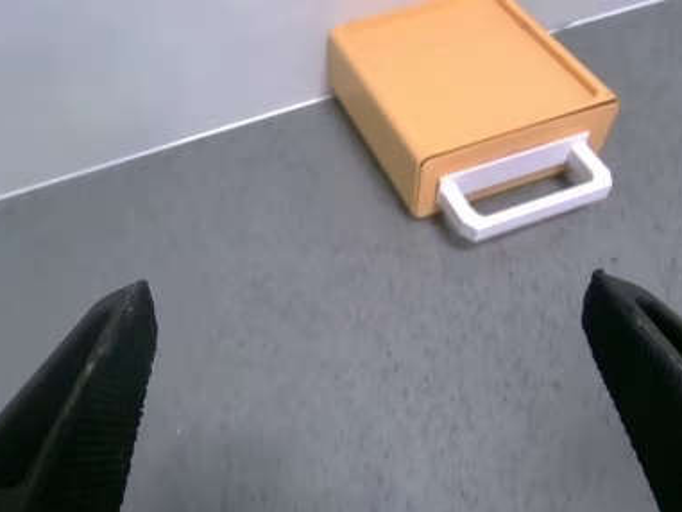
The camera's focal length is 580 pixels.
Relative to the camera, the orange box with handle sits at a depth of 533 millimeters.
